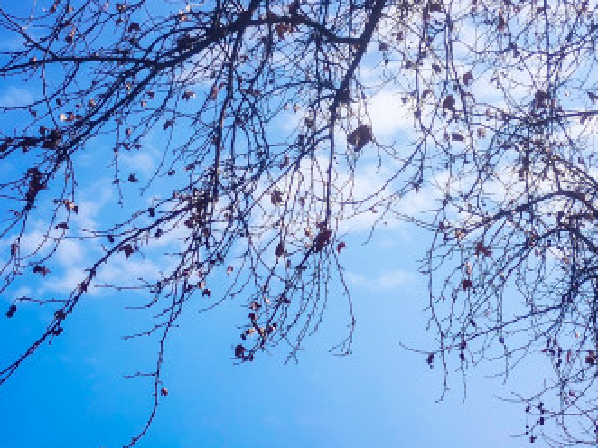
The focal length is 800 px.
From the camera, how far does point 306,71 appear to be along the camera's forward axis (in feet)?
12.9

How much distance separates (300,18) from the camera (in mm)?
3721

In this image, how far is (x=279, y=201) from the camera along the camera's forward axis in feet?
12.9

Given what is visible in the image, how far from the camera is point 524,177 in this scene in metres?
4.96

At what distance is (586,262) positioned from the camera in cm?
528
